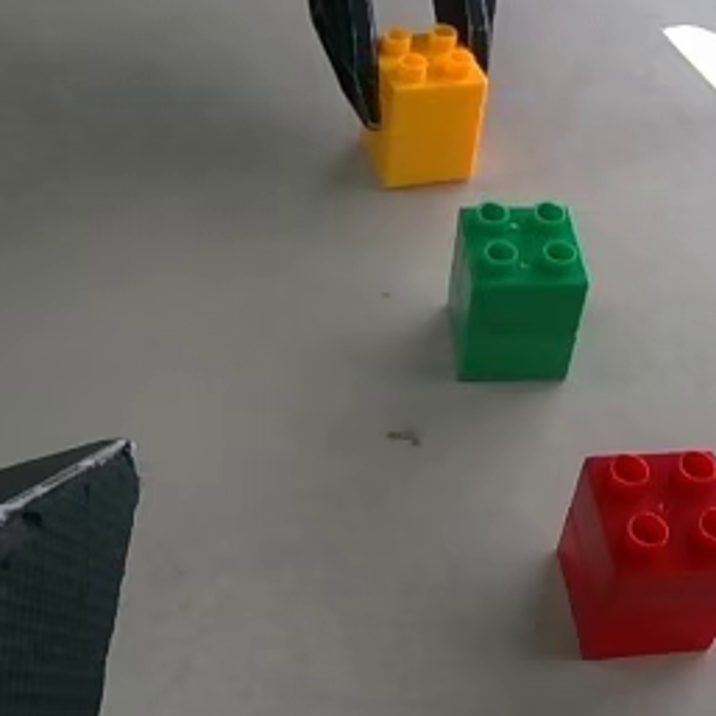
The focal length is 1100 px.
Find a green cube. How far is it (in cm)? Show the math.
Pixel: (516, 299)
Edge pixels: (518, 207), (518, 377)
Apparent size = 377 − 207 = 170 px
Real size ≈ 4.6 cm
Distance = focal length × real size ÷ apparent size = 1100 × 4.6 ÷ 170 = 29.8 cm
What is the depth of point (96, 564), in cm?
8.9
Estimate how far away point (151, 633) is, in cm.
23.8
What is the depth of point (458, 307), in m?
0.299
